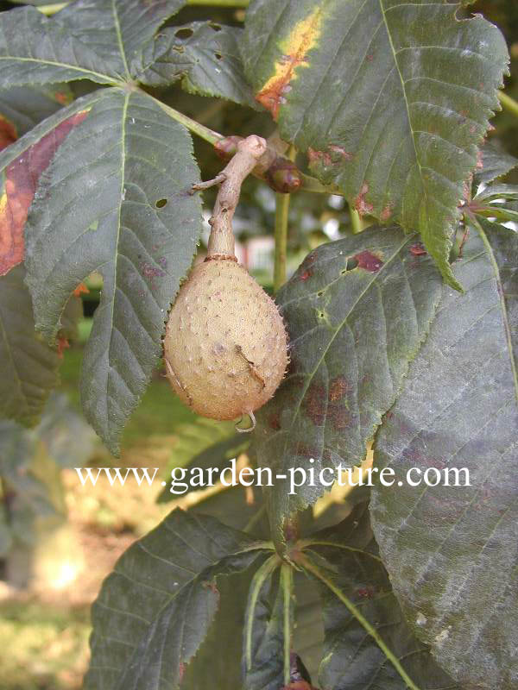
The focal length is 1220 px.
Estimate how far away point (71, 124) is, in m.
0.403
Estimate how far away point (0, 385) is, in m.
0.494
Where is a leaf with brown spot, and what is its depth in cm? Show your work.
Position in the image: (344, 356)
Edges: (274, 535), (395, 229)
Apparent span = √((395 - 274)² + (535 - 229)²) = 329 px
True span ≈ 10.1 cm
Distance from the camera = focal length × true span / apparent span = 1220 × 10.1 / 329 = 37.5 cm
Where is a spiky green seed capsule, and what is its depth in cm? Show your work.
Position in the image: (224, 341)
Edges: (217, 259), (230, 417)
Apparent span = √((230 - 217)² + (417 - 259)²) = 159 px
True span ≈ 4.8 cm
Distance from the camera = focal length × true span / apparent span = 1220 × 4.8 / 159 = 36.8 cm
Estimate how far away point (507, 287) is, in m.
0.372
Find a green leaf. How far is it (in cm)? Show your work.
Position in the image: (116, 244)
Edges: (106, 443), (127, 94)
Apparent span = √((127 - 106)² + (443 - 94)²) = 350 px
True span ≈ 10.9 cm
Distance from the camera = focal length × true span / apparent span = 1220 × 10.9 / 350 = 38.0 cm
